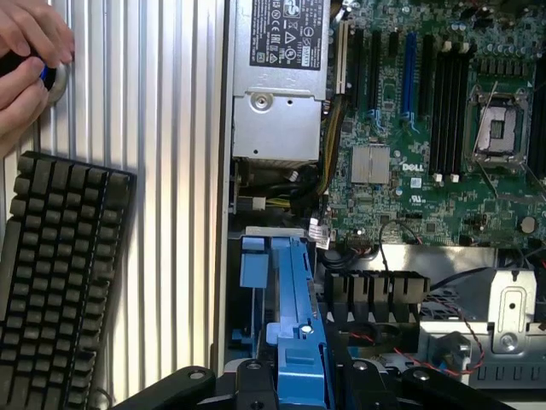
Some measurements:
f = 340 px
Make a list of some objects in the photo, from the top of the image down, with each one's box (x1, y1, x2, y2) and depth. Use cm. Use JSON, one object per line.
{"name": "green motherboard", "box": [326, 0, 546, 248], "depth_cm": 38.6}
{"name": "silver power supply", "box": [233, 0, 329, 167], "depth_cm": 23.3}
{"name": "black keyboard", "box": [0, 152, 136, 410], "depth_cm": 36.3}

